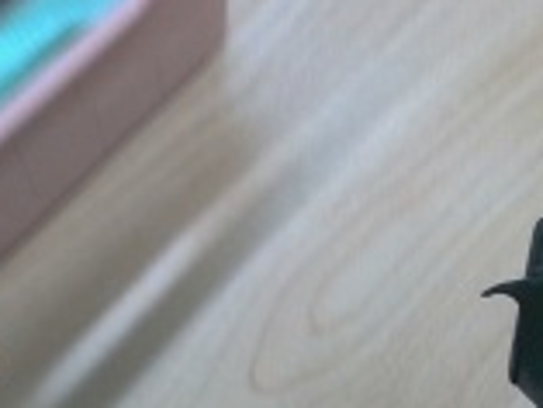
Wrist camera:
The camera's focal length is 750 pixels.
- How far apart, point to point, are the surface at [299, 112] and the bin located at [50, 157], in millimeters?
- 80 millimeters
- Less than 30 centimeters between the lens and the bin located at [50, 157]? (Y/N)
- Y
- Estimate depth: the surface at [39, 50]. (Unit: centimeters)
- 17.9 centimeters
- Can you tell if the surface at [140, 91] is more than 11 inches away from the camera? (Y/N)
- N
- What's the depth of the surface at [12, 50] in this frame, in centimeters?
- 17.9 centimeters
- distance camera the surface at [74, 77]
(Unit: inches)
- 7.2 inches
